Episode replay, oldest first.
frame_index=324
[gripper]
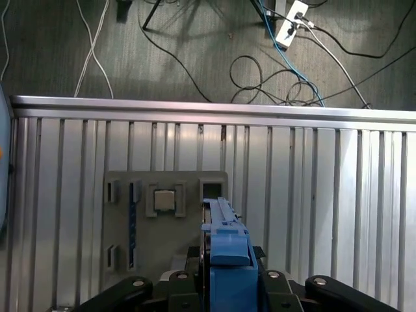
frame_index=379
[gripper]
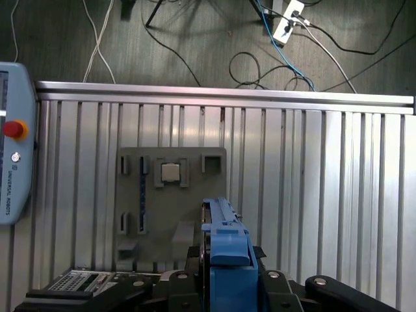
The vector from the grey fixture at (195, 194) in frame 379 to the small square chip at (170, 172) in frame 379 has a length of 6.3 cm.
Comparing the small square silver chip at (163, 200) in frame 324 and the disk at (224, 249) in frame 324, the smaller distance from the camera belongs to the disk.
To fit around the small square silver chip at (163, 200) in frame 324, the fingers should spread 3.4 cm.
